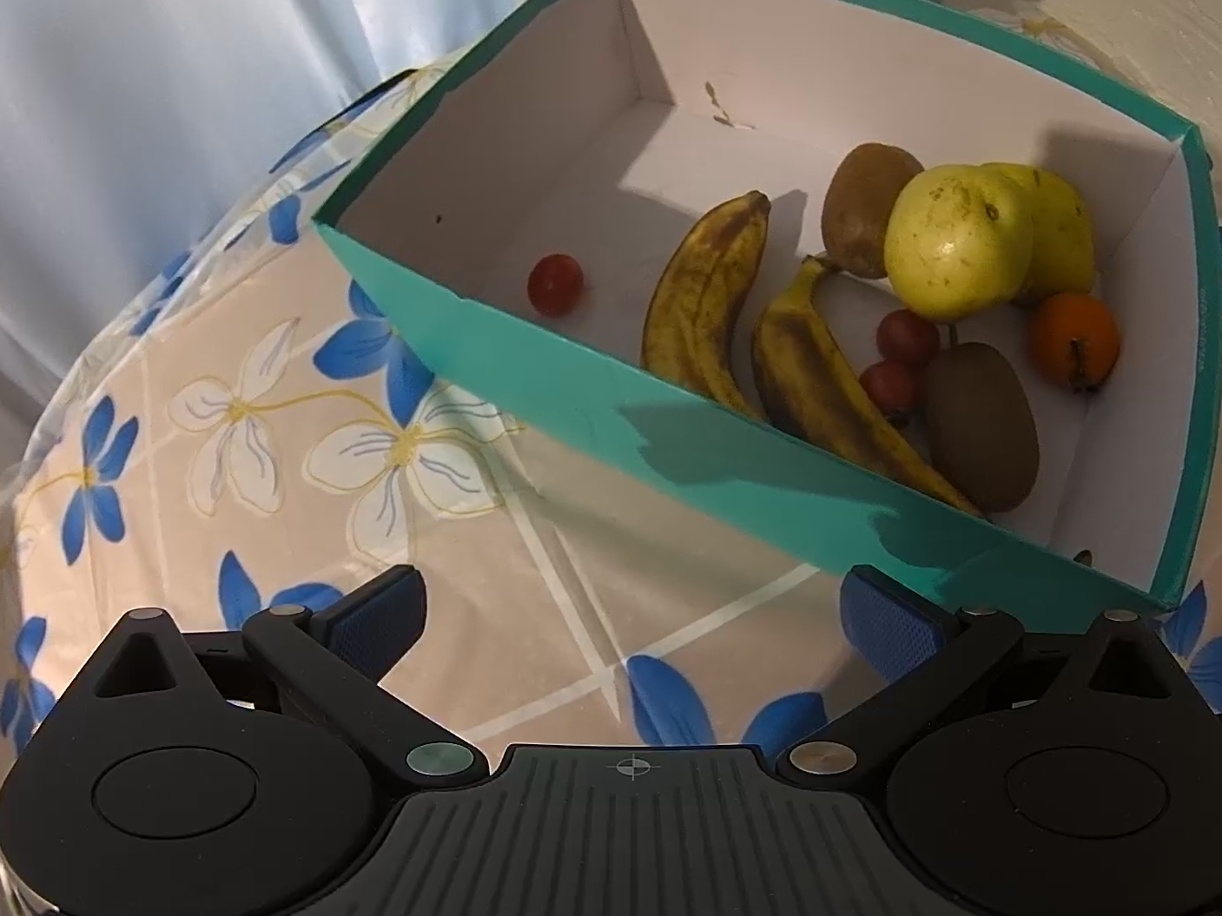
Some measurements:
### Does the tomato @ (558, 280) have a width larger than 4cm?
nope

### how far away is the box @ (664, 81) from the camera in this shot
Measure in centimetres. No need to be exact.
Approximately 33cm.

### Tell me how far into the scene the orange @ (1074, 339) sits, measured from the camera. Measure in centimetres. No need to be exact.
The orange @ (1074, 339) sits about 21cm away.

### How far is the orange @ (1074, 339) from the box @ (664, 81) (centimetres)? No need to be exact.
My estimate is 25cm.

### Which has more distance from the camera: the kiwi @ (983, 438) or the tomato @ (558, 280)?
I think the tomato.

